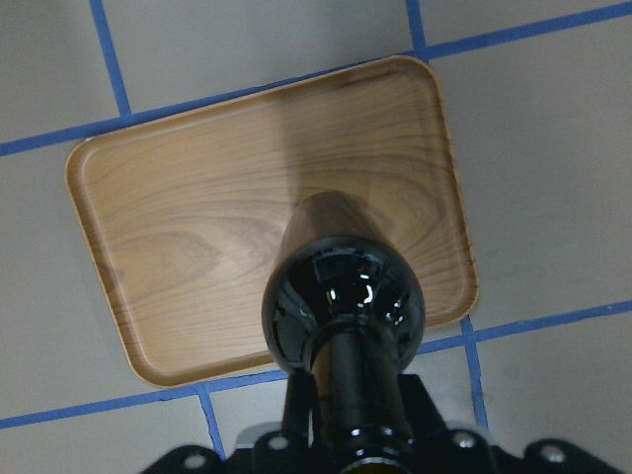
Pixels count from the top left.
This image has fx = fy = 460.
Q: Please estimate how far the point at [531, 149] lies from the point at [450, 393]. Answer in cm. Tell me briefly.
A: The straight-line distance between the point at [531, 149] and the point at [450, 393] is 22.4 centimeters.
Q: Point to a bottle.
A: [340, 306]
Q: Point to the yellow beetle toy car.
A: I don't see any yellow beetle toy car in this image.
